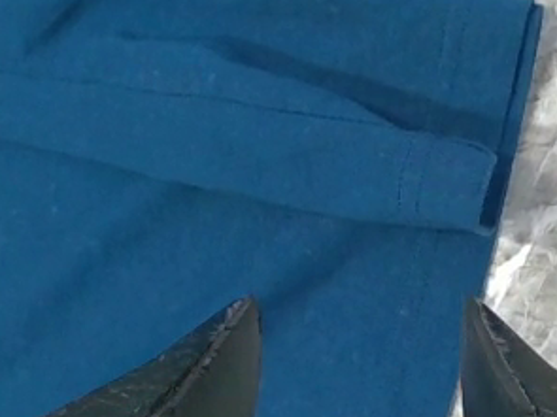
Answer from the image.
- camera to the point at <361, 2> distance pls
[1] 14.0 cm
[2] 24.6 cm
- 2
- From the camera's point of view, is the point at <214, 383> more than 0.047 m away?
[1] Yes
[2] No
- 1
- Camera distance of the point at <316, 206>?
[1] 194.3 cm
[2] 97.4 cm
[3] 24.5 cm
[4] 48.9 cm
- 3
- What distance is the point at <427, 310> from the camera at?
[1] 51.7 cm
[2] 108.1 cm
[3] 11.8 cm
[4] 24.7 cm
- 4
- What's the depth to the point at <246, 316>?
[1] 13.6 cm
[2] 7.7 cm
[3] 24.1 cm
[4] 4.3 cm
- 1
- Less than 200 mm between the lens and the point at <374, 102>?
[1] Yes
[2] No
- 2
